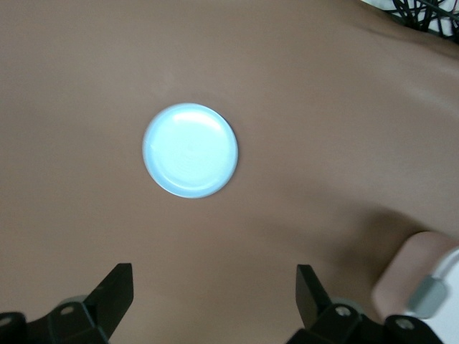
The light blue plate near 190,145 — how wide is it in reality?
Roughly 18.9 centimeters.

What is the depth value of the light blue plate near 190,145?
Roughly 55.9 centimeters.

